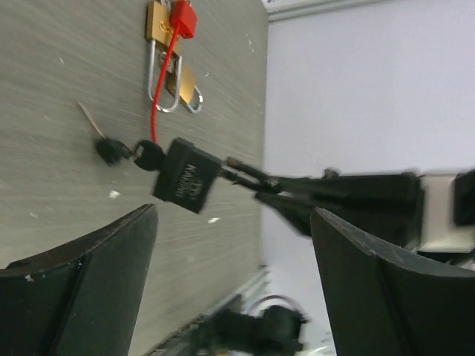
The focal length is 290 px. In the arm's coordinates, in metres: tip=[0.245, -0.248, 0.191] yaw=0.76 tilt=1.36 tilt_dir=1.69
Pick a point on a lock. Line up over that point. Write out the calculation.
Lock: pixel (159, 33)
Spot straight below the gripper: (7, 201)
Error right in the picture: about 0.149 m
Error up in the picture: about 0.193 m
Picture right, in the arm's axes = (cos(yaw), sin(yaw)) = (cos(0.76), sin(0.76)) = (0.725, 0.689)
Picture up, in the arm's axes = (-sin(yaw), cos(yaw)) = (-0.689, 0.725)
Move = error right * picture right + error up * picture up = 0.149 * (0.725, 0.689) + 0.193 * (-0.689, 0.725) = (-0.025, 0.243) m
New position = tip + move = (0.245, -0.248) + (-0.025, 0.243) = (0.220, -0.005) m
Length of the move = sqrt((-0.025)^2 + 0.243^2) = 0.244 m
Lined up to begin with (within 0.02 m)? 0.244 >= 0.02, so no
